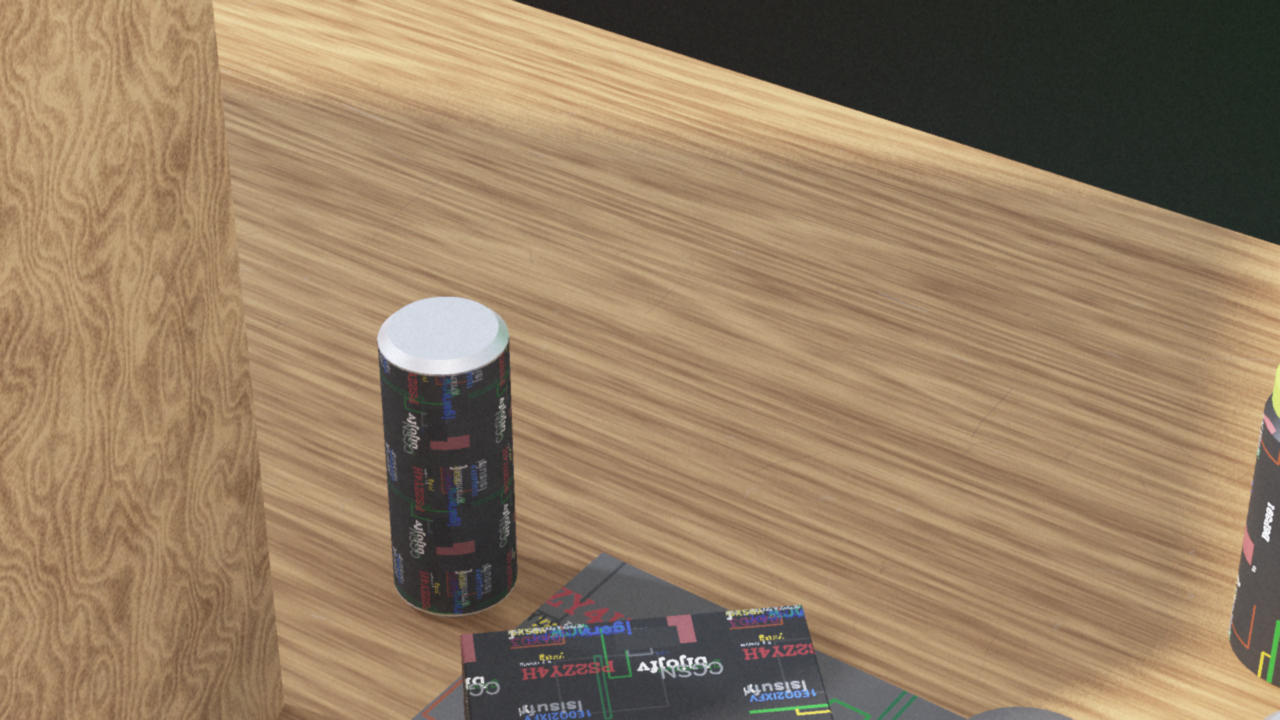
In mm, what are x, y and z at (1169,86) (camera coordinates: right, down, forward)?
(564, -292, 2965)

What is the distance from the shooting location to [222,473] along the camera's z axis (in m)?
1.023

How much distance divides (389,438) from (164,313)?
20.9 centimetres

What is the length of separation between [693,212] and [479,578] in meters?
0.336

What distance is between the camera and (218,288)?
3.254ft

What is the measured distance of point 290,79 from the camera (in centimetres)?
155.7

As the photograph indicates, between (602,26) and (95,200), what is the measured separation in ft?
7.319

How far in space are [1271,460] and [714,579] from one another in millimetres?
249

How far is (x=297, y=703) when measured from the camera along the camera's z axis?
1.138 m

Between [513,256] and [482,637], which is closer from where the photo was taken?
[482,637]

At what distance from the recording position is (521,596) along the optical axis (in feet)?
3.913

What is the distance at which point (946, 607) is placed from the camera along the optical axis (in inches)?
46.70

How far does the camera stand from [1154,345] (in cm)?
134.4

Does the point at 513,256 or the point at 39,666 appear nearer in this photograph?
the point at 39,666

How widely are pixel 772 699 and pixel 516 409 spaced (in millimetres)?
311

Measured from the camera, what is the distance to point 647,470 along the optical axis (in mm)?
1265

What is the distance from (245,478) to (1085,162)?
1.905m

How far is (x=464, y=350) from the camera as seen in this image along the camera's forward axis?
1109 millimetres

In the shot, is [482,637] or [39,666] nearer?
[39,666]

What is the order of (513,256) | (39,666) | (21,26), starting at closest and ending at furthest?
(21,26) → (39,666) → (513,256)

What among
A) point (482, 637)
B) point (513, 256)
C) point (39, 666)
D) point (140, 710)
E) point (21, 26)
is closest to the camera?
point (21, 26)

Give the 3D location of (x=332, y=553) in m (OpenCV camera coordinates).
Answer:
(-0.134, 0.085, 1.217)

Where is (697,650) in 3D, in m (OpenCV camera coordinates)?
(0.022, 0.110, 1.051)
